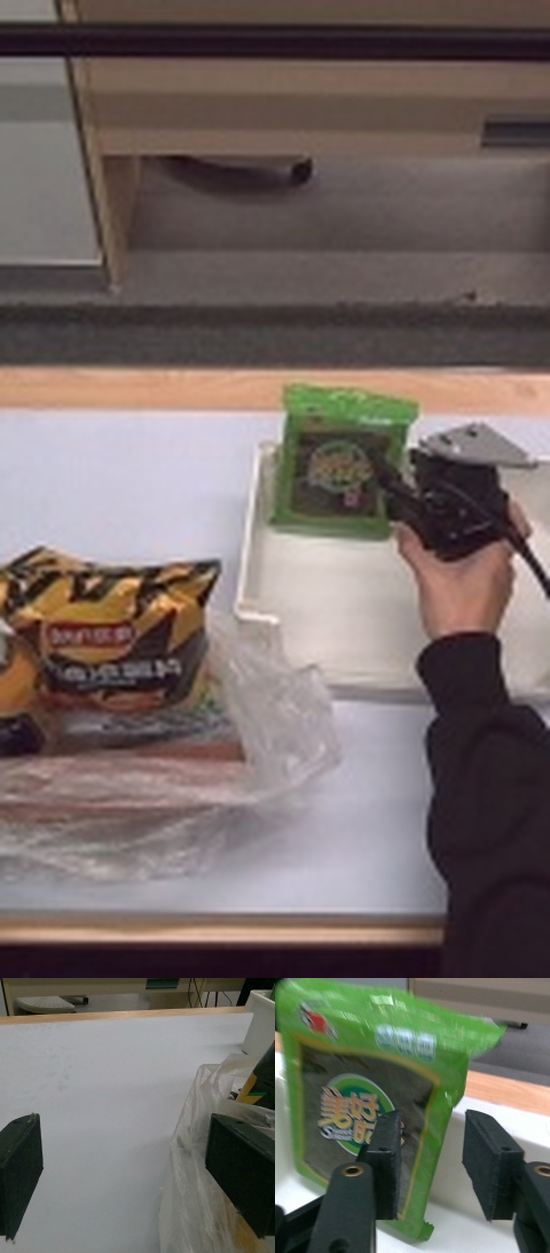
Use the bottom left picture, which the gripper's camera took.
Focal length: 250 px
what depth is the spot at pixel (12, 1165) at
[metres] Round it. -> roughly 0.07 metres
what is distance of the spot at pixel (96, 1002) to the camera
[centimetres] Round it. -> roughly 208 centimetres
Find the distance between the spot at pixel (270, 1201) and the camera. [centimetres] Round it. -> roughly 7 centimetres
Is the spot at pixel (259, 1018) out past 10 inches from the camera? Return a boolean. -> true
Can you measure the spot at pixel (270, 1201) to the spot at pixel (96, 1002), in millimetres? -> roughly 2273 millimetres
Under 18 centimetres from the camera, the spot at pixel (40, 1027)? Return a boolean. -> false
